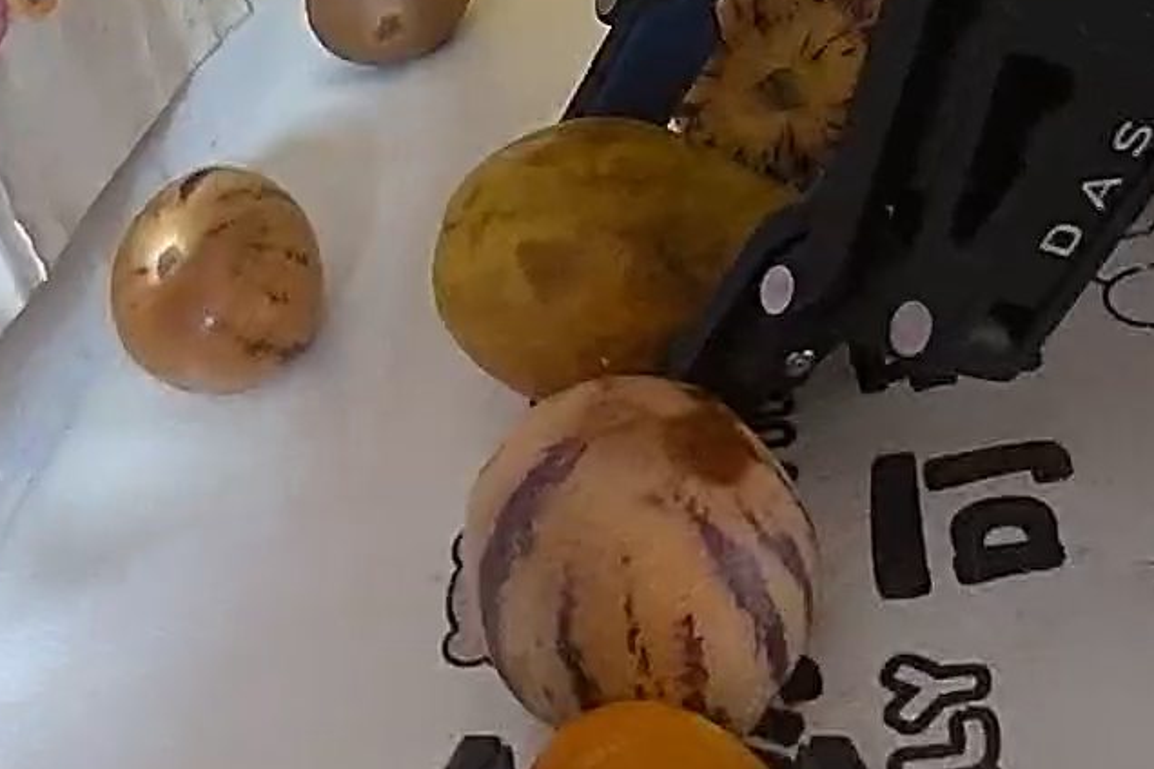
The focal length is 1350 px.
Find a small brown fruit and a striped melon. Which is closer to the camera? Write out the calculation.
Small brown fruit: at (220, 282), depth: about 26.6 cm
Striped melon: at (643, 552), depth: about 16.3 cm
Comparison: 16.3 < 26.6
Closer: striped melon
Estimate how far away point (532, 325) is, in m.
0.215
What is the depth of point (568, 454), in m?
0.170
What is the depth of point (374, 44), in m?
0.394
